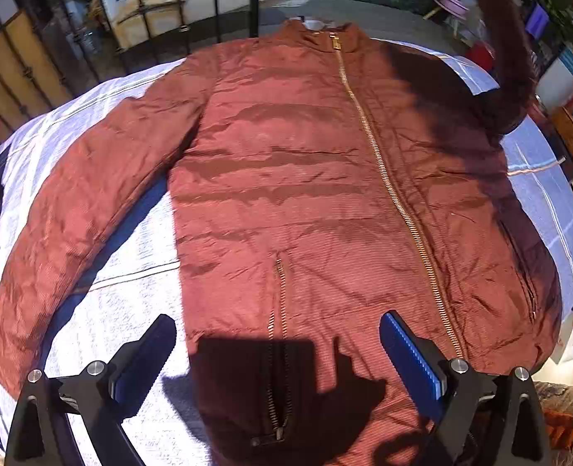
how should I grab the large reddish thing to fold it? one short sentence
Pinch a sleeve or hem edge gently and keep the jaws clear of the zippers.
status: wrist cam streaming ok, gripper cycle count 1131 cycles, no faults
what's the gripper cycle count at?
1131 cycles
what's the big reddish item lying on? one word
sheet
Is pixel column 120, row 133 nearer to the camera than pixel column 456, row 77, or the other way round? Use a full sentence.
Of pixel column 456, row 77 and pixel column 120, row 133, nearest the camera position is pixel column 120, row 133.
Can you estimate how far the jacket seen at column 320, row 193 is from pixel column 254, row 197? A rough figure will do. Use a full sentence.
The segment joining pixel column 254, row 197 and the jacket seen at column 320, row 193 has a length of 6 centimeters.
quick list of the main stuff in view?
jacket, patterned sheet, dark metal bars, gripper fingers
depth from camera for the jacket seen at column 320, row 193
A rough figure will do. Use a full sentence.
Looking through the camera, the jacket seen at column 320, row 193 is about 25 centimeters away.
depth of pixel column 240, row 370
A rough figure will do. Use a full sentence.
From where the picture was taken, pixel column 240, row 370 is about 17 centimeters away.
